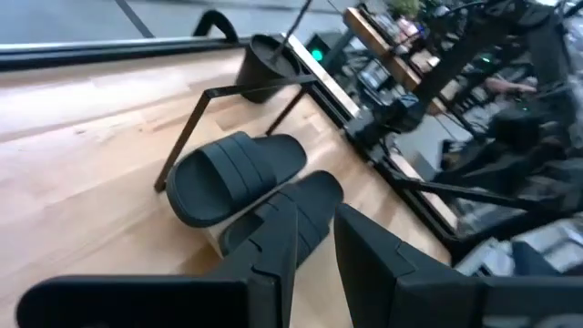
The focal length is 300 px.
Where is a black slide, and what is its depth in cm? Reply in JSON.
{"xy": [225, 174], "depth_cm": 35.3}
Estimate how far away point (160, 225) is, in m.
0.37
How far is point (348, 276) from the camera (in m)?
0.09
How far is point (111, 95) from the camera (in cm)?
43.6
